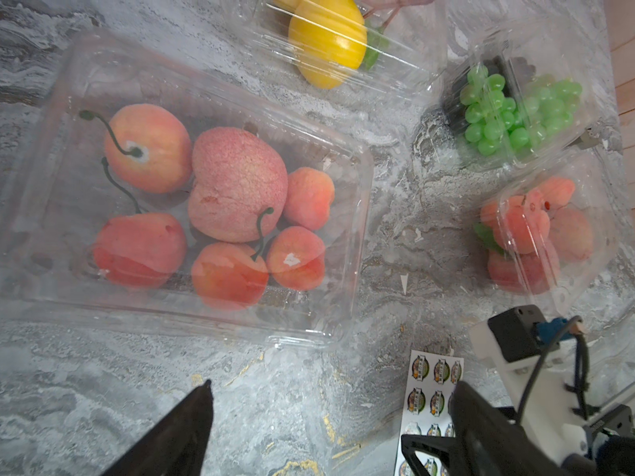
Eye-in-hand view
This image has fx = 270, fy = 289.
Prompt: Tell me how far into the scene point (494, 221) sits, measured from the camera.
Response: 0.263 meters

Prompt: What is the depth separation between point (95, 444) and point (623, 310), the farther of the two?
Response: 0.247 meters

Prompt: For point (216, 441) and point (615, 18), whose distance to the camera is larger?
Response: Point (615, 18)

Prompt: Is point (377, 427) in excess of 0.5 meters from the lens?
Response: No

Prompt: I'm checking: point (55, 52) further than 0.4 meters from the camera?
Response: No

